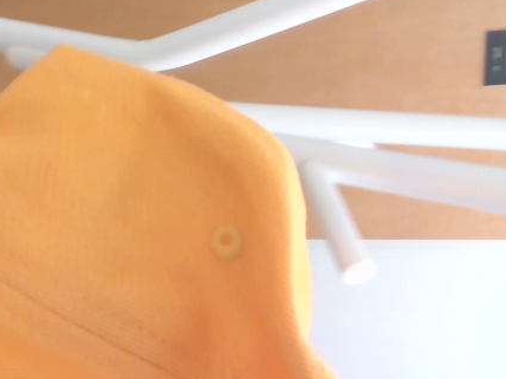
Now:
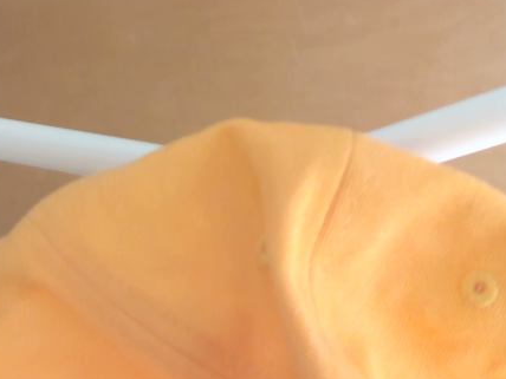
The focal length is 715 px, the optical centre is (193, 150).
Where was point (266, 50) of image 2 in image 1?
[189, 1]
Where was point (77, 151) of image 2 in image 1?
out of view
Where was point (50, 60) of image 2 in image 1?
out of view
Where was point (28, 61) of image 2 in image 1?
out of view
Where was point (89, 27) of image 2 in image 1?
out of view
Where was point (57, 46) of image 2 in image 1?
out of view
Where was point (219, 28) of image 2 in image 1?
out of view
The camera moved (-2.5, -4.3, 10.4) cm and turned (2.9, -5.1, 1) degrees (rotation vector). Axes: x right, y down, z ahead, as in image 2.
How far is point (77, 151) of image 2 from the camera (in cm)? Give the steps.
Same point in image 1: out of view, so can't triangulate
Estimated depth: about 29.9 cm
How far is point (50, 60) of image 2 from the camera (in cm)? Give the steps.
Same point in image 1: out of view, so can't triangulate
Estimated depth: about 165.5 cm
